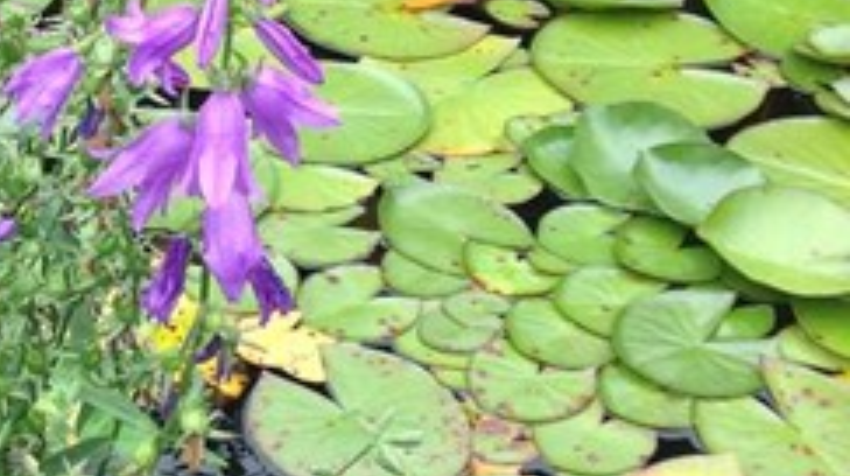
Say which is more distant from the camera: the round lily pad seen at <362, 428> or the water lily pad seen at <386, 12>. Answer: the water lily pad
